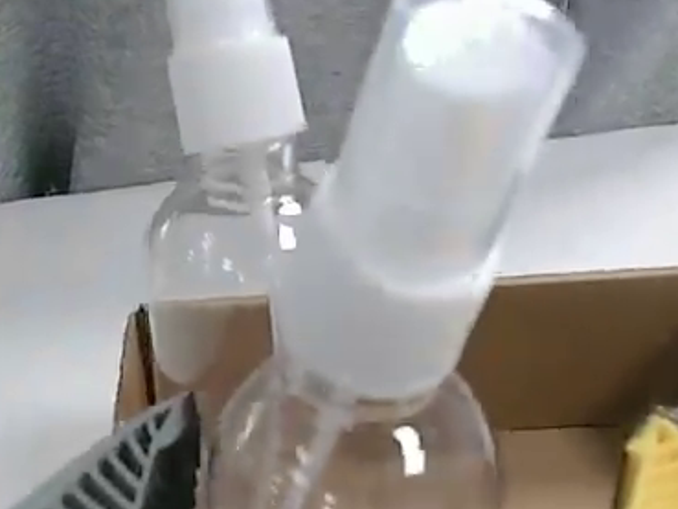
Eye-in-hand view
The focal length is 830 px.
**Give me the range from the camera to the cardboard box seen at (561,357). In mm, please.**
248 mm

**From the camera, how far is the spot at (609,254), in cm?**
34.4 cm

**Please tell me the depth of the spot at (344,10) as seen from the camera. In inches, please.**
13.7 in

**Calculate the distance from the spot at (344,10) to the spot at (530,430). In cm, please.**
18.9 cm

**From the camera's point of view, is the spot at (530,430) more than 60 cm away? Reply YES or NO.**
NO

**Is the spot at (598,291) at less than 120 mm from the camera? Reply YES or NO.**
NO

